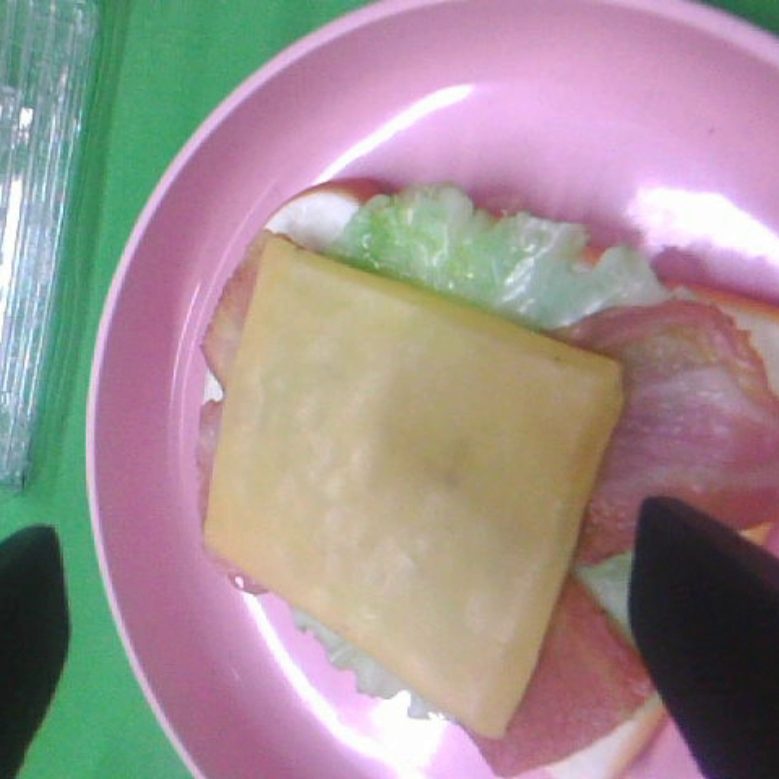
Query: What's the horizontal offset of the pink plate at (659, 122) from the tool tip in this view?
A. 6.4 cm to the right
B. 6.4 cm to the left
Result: A
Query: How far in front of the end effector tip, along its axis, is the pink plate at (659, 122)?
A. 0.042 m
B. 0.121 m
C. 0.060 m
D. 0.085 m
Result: C
